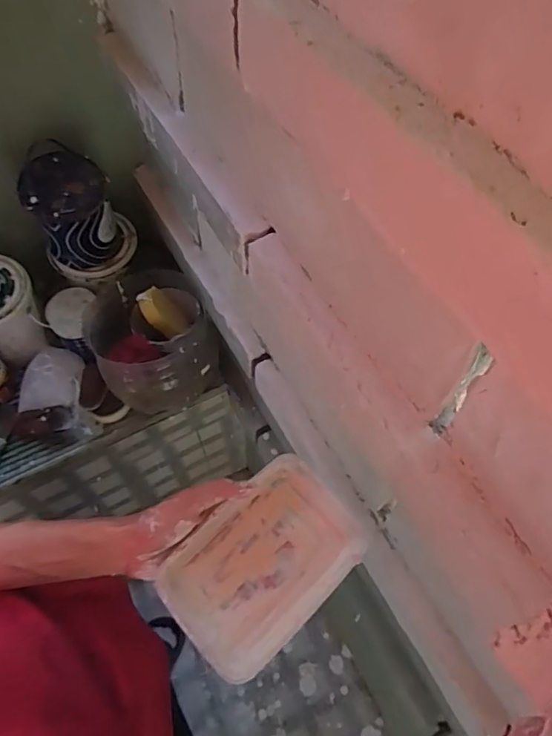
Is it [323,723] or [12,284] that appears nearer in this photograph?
[12,284]

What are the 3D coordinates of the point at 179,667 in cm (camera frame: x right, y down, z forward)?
(-24.2, 75.5, 130.4)

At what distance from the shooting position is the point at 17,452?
1.029 metres

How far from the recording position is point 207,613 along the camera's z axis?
0.451 m

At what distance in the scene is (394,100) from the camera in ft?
1.083

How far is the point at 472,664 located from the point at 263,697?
0.841m

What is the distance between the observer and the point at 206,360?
1.052 meters

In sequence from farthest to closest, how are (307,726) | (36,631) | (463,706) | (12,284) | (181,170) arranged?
(307,726)
(12,284)
(181,170)
(463,706)
(36,631)

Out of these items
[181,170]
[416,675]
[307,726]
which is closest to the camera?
[181,170]

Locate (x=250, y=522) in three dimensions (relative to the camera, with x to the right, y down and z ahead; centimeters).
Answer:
(-2.4, 14.6, 48.7)

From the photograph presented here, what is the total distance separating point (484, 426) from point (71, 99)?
0.932 metres

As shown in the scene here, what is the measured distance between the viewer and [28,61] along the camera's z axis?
0.920 meters

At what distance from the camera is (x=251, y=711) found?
4.147 feet

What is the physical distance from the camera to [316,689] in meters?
1.295

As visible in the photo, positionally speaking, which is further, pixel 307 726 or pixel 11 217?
pixel 307 726

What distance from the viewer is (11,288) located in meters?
1.010

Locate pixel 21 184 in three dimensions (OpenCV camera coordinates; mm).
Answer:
(-436, -315, 887)

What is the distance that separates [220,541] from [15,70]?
3.047ft

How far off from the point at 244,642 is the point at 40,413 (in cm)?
74.8

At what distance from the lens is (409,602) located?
2.317ft

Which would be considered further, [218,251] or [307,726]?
[307,726]

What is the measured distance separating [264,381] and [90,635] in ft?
1.652

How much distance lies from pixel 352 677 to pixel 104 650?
1.054 meters
